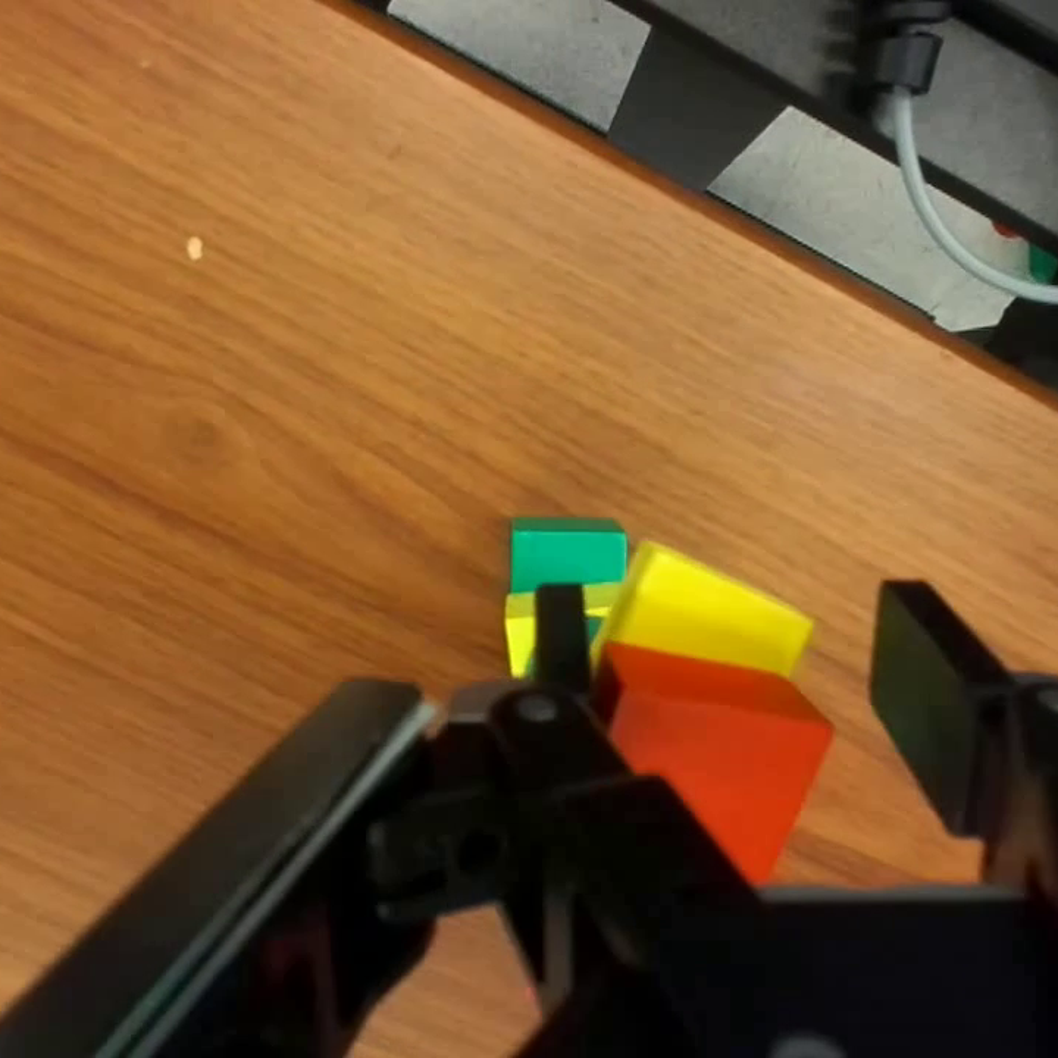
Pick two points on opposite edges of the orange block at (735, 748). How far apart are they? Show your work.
Real size ≈ 3.5 cm
Edges: (625, 644), (800, 810)
Size in the image = sqrt((800 - 625)^2 + (810 - 644)^2) = 241 px
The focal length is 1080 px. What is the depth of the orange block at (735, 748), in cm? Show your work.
Distance = focal length * real size / size in the image = 1080 * 3.5 / 241 = 15.7 cm
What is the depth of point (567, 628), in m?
0.147
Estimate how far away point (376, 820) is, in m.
0.107
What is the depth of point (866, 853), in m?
0.317
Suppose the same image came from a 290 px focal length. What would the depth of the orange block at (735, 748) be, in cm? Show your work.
Distance = focal length * real size / size in the image = 290 * 3.5 / 241 = 4.2 cm
